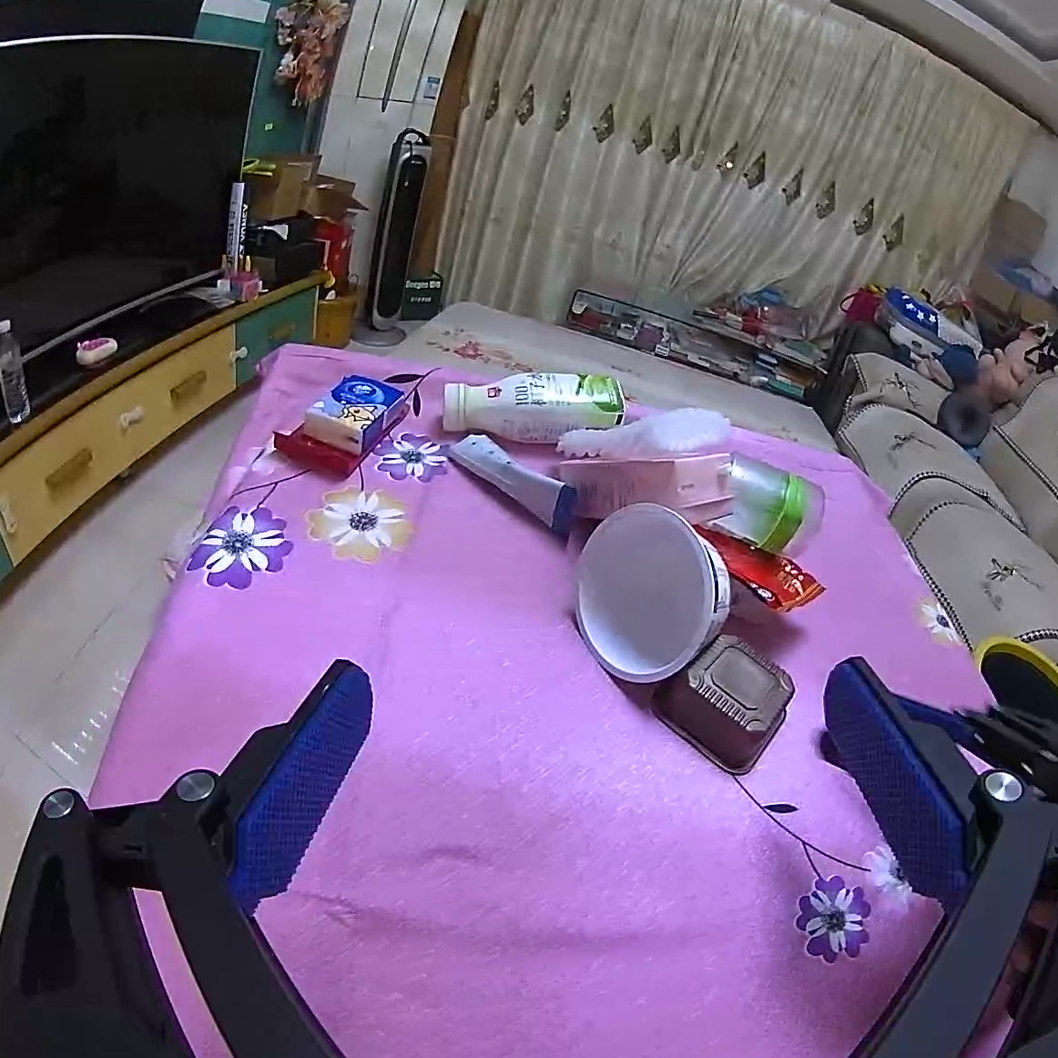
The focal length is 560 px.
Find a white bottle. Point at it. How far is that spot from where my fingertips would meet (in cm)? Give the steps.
Where the fingertips would meet: pixel (589, 661), depth ~ 13.1 cm
White bottle: pixel (538, 401), depth ~ 45.0 cm
Ahead = object depth - fingertip depth = 45.0 - 13.1 = 31.9 cm
Right of the fingertips ~ -4.3 cm
Down from the fingertips ~ -12.8 cm
Straight-line distance = sqrt(ahead**2 + right**2 + down**2) = sqrt(31.9**2 + (-4.3)**2 + (-12.8)**2) = 34.6 cm
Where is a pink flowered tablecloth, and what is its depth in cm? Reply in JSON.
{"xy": [460, 735], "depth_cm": 25.5}
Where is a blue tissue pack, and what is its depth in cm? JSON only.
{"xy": [356, 411], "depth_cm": 39.9}
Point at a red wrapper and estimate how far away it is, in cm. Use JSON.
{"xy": [766, 575], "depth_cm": 35.6}
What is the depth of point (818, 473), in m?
0.556
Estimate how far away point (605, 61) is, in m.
2.080
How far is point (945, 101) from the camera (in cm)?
184.0
